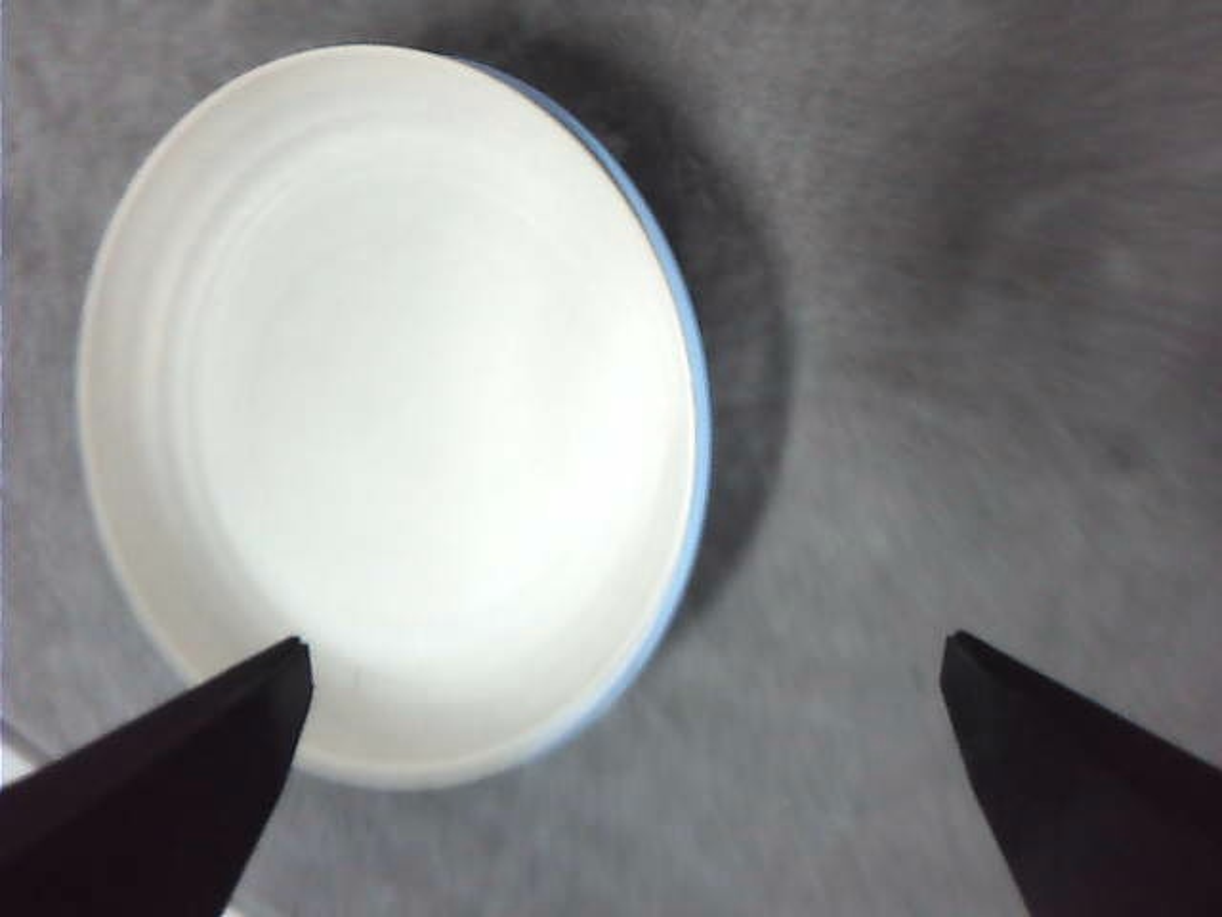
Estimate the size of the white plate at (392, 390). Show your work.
Physical span: about 19.5 cm
Edge pixels: (394, 48), (394, 784)
Span in the image = 784 - 48 = 736 px
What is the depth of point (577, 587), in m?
0.237
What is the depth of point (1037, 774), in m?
0.098
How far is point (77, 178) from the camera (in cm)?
33.0
